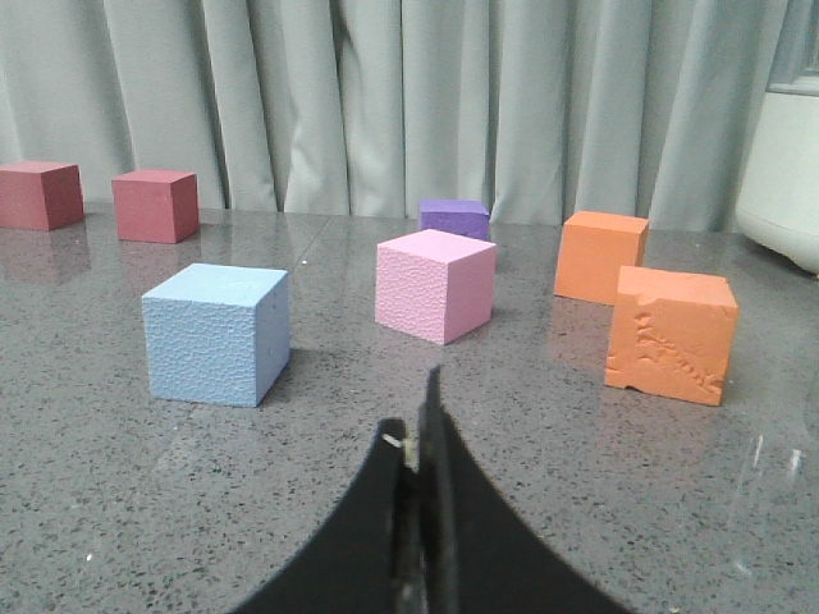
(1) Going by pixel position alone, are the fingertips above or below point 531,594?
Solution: above
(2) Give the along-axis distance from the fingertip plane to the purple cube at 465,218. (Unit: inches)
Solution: approximately 17.2 inches
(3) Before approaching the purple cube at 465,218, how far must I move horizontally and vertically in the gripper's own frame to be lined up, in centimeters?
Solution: right: 4.5 centimeters, down: 6.1 centimeters
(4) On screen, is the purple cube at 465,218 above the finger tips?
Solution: yes
